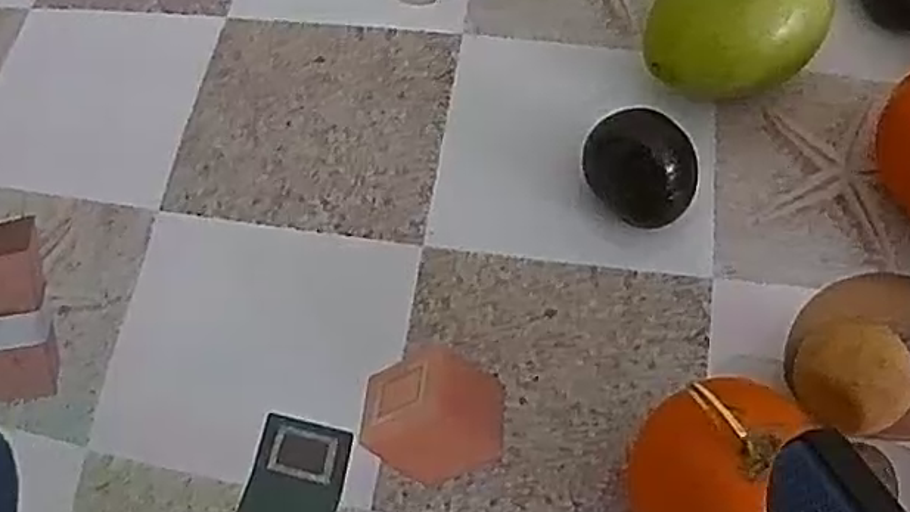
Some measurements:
Q: Relative to the dark avocado-like fruit at pixel x=634, y=152, is the camera's pointing error a leftward one?
A. no
B. yes
A: B
Q: Seen through the back of a slide of this image, which side holds the dark avocado-like fruit at pixel x=634, y=152, left or right?
A. left
B. right
A: A
Q: For a grab at the centre of this view, which way would the grab be too far relative to the green fruit at pixel x=741, y=12, right or left?
A. right
B. left
A: B
Q: A caption banner slides in from one edge of the photo. From which edge, bottom or top, must it come to cover the green fruit at pixel x=741, y=12 before the dark avocado-like fruit at pixel x=634, y=152?
A. top
B. bottom
A: A
